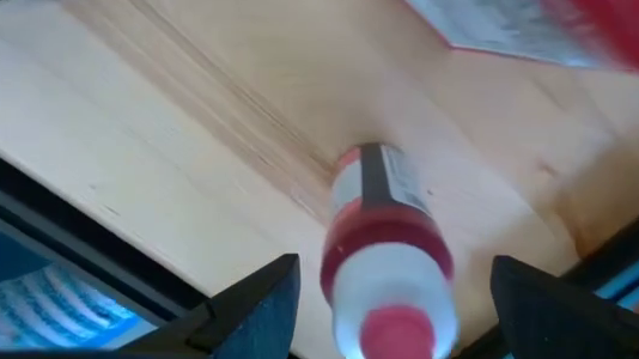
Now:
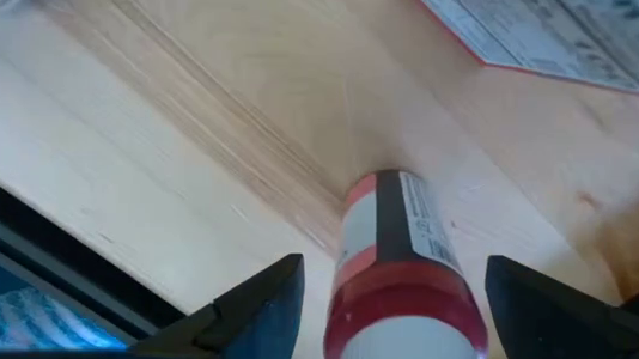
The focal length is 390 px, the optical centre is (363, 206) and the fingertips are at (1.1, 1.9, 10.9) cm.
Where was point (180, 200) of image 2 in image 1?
[182, 175]
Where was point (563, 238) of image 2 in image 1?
[526, 203]
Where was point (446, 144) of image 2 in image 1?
[422, 119]
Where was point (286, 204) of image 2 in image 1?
[280, 176]
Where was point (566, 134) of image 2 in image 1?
[525, 110]
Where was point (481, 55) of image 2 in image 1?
[449, 39]
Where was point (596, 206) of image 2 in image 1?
[554, 174]
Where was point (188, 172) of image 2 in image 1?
[190, 149]
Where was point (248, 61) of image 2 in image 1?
[244, 48]
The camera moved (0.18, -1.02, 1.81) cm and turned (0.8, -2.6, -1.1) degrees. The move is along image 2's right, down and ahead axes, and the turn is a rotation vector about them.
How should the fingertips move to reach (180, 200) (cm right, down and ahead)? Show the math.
Same point in image 1: (182, 175)
Lens distortion: small
Corrected for the turn = (182, 175) rotated by (-0.8, 2.6, 1.1) degrees = (204, 178)
Shift in x = 204 − 180 = 24 px
Pixels from centre = 204 − 363 = -159 px
Depth = (focal length × move right − pixels from centre × move ahead) ÷ shift = (390 × 0.18 − (-159) × 1.81) ÷ 24 = (70.2 − (-287.79)) ÷ 24 = 357.99 ÷ 24 = 14.9 cm
Right of the camera = (x − centre x) × depth ÷ focal length = (180 − 363) × 14.9 ÷ 390 = -7.0 cm
Down from the camera = (y − centre y) × depth ÷ focal length = (200 − 206) × 14.9 ÷ 390 = -0.2 cm
Offset = (right, down, depth) − fingertips = (-7.0, -0.2, 14.9) − (1.1, 1.9, 10.9) = (-8.1, -2.1, 4.0) cm
Between the fingers? no
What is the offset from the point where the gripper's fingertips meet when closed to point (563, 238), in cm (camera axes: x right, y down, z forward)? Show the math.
Same point in image 1: (526, 203)
Lens distortion: small
Corrected for the turn = (526, 203) rotated by (-0.8, 2.6, 1.1) degrees = (547, 212)
Shift in y = 212 − 238 = -26 px
Pixels from centre = 212 − 206 = 6 px
Depth = (focal length × move down − pixels from centre × move ahead) ÷ shift = (390 × (-1.02) − 6 × 1.81) ÷ (-26) = (-397.8 − 10.86) ÷ (-26) = -408.66 ÷ (-26) = 15.7 cm
Right of the camera = (x − centre x) × depth ÷ focal length = (563 − 363) × 15.7 ÷ 390 = 8.1 cm
Down from the camera = (y − centre y) × depth ÷ focal length = (238 − 206) × 15.7 ÷ 390 = 1.3 cm
Offset = (right, down, depth) − fingertips = (8.1, 1.3, 15.7) − (1.1, 1.9, 10.9) = (7.0, -0.6, 4.8) cm
Between the fingers? no
